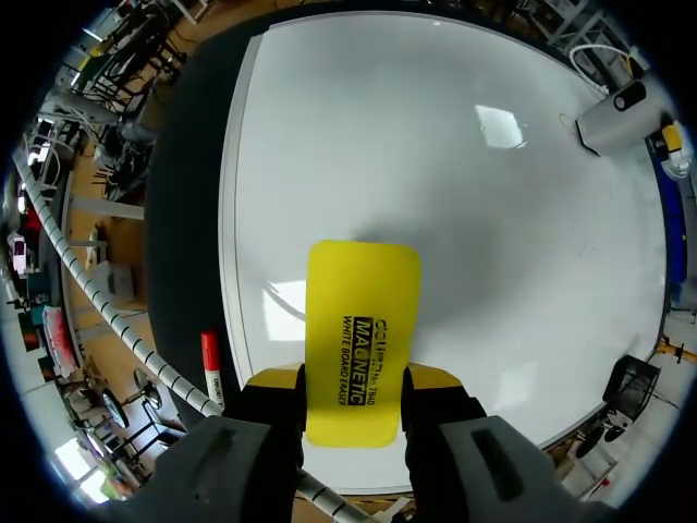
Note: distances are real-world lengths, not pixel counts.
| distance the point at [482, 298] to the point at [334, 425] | 0.137 meters |
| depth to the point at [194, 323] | 0.176 meters |
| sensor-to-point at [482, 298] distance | 0.157 meters |
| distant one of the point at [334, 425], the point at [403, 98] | the point at [403, 98] |
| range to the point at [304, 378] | 0.093 meters |
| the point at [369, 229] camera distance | 0.159 meters |
